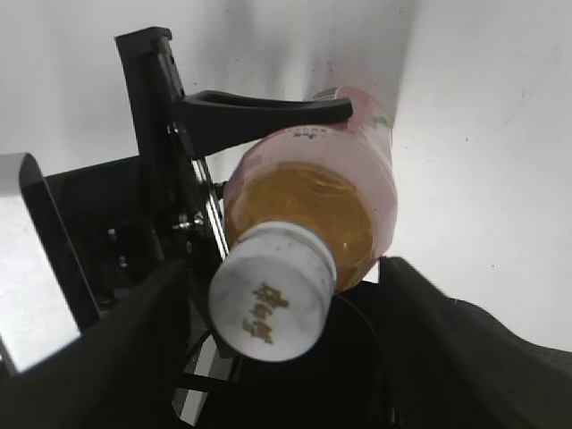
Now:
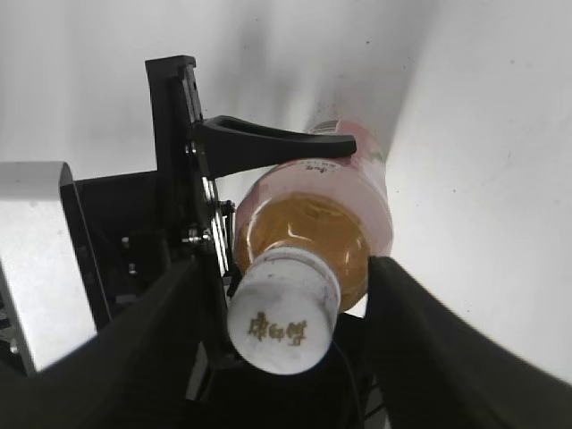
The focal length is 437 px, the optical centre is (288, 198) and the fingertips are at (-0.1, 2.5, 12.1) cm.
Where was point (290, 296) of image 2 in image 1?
[273, 276]
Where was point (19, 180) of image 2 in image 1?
out of view
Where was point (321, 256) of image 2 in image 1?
[313, 231]
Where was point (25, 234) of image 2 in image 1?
out of view
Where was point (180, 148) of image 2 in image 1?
[161, 129]
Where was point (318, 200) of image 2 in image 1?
[307, 169]
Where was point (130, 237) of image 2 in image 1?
[116, 228]
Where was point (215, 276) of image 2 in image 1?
[215, 261]
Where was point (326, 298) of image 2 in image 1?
[318, 277]
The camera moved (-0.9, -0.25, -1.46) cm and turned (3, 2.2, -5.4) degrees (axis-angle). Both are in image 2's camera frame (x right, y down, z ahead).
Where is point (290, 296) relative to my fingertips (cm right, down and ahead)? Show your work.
Same point in image 1: (273, 276)
Lens distortion: small
With the camera's turn undone = (273, 276) rotated by (-3, -2.2, 5.4) degrees = (247, 297)
Parallax in x = 247 − 290 = -43 px
Pixels from centre = 247 − 288 = -41 px
Depth = (focal length × move right − pixels from centre × move ahead) ÷ parallax = (437 × (-0.9) − (-41) × (-1.46)) ÷ (-43) = (-393.3 − 59.86) ÷ (-43) = -453.16 ÷ (-43) = 10.5 cm
Right of the camera = (x − centre x) × depth ÷ focal length = (290 − 288) × 10.5 ÷ 437 = 0.0 cm
Down from the camera = (y − centre y) × depth ÷ focal length = (296 − 198) × 10.5 ÷ 437 = 2.4 cm
From the fingertips = (right, down, depth) − fingertips = (0.0, 2.4, 10.5) − (-0.1, 2.5, 12.1) = (0.1, -0.1, -1.6) cm
Between the fingers? yes
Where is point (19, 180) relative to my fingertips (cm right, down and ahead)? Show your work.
Same point in image 1: out of view, so can't triangulate
Depth by eye ≈ 13.0 cm
Right of the camera = (x − centre x) × depth ÷ focal length = (19 − 288) × 13.0 ÷ 437 = -8.0 cm
Down from the camera = (y − centre y) × depth ÷ focal length = (180 − 198) × 13.0 ÷ 437 = -0.5 cm
From the fingertips = (right, down, depth) − fingertips = (-8.0, -0.5, 13.0) − (-0.1, 2.5, 12.1) = (-7.9, -3.0, 0.9) cm
Between the fingers? no
